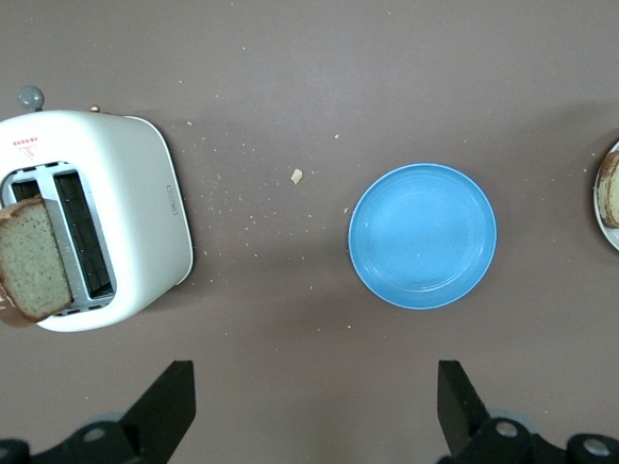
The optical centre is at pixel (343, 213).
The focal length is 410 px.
Q: Hey, could you tell me where the toaster sits relative to the gripper camera? Give me x, y, z in m, with the axes defined as x right, y down, z forward.
A: (-0.234, -0.043, 0.394)
